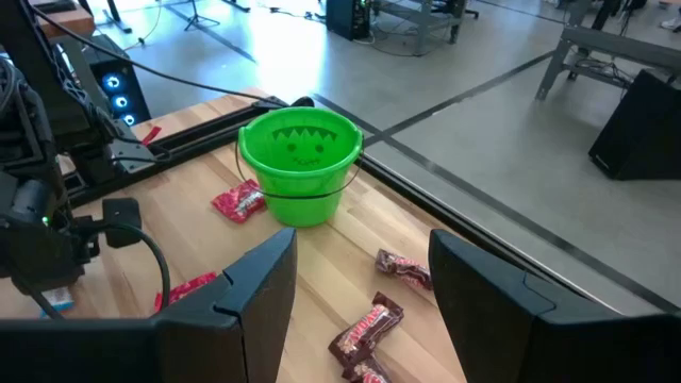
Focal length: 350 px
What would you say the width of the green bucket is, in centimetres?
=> Roughly 15.3 cm.
